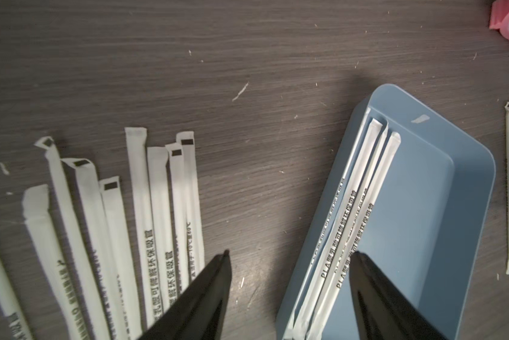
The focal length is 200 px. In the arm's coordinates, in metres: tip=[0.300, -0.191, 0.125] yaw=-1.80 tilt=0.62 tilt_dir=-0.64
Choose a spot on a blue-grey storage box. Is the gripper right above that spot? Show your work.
Blue-grey storage box: at (421, 237)
Where the gripper would land: (254, 219)
Offset right in the picture ~ 0.203 m
Offset up in the picture ~ -0.032 m
Picture right, in the arm's axes = (cos(yaw), sin(yaw)) = (cos(-1.80), sin(-1.80)) = (-0.227, -0.974)
Picture up, in the arm's axes = (-sin(yaw), cos(yaw)) = (0.974, -0.227)
Move = offset right * picture right + offset up * picture up = 0.203 * (-0.227, -0.974) + (-0.032) * (0.974, -0.227) = (-0.077, -0.190) m
New position = tip + move = (0.300, -0.191) + (-0.077, -0.190) = (0.223, -0.381) m
Length of the move = sqrt((-0.077)**2 + (-0.190)**2) = 0.205 m
Lined up (within 0.02 m)? 0.205 >= 0.02, so no
